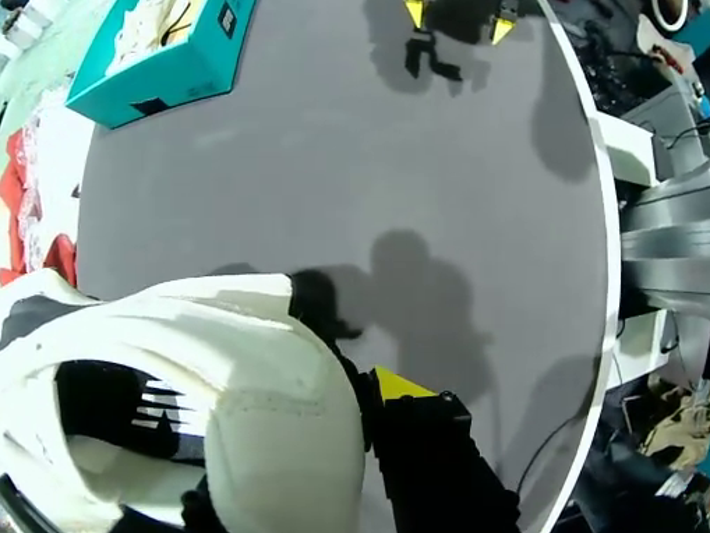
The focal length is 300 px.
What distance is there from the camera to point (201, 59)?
0.28 meters

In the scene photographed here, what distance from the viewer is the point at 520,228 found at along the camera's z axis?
0.36 metres

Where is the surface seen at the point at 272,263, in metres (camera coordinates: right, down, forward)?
(-0.108, -0.004, 0.377)

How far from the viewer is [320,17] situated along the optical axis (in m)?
0.37

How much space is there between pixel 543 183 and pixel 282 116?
1.295ft

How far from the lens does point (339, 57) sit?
0.37 metres

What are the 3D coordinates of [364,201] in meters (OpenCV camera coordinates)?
(0.012, -0.083, 0.372)

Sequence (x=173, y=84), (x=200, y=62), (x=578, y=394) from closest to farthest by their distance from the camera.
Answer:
(x=200, y=62) → (x=173, y=84) → (x=578, y=394)

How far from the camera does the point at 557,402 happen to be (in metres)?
0.36

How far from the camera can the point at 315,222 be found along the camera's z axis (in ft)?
1.23

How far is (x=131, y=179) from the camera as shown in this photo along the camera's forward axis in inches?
15.29

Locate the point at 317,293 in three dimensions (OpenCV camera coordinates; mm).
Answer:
(-48, 35, 375)

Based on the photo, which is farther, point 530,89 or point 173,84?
point 530,89

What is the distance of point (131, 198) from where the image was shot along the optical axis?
38.8cm

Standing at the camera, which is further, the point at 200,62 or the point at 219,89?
the point at 219,89

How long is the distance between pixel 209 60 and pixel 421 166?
0.33 metres

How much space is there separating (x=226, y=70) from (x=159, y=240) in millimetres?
282

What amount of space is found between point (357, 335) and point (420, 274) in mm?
112

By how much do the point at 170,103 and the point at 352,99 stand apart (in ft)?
1.01

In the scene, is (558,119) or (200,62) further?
(558,119)

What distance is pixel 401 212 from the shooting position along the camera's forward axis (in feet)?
1.21

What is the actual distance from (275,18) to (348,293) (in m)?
0.50

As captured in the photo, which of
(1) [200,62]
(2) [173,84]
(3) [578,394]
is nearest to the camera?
(1) [200,62]
